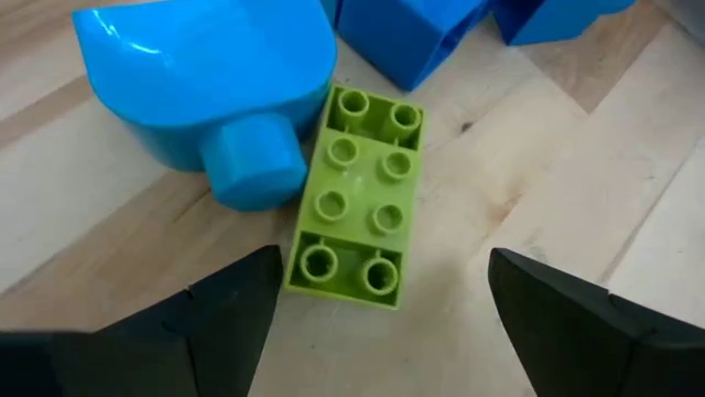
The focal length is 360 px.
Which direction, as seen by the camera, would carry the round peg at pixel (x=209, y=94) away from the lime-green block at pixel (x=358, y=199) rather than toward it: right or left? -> Left.
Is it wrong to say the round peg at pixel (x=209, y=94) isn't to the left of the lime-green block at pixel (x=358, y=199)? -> Yes.
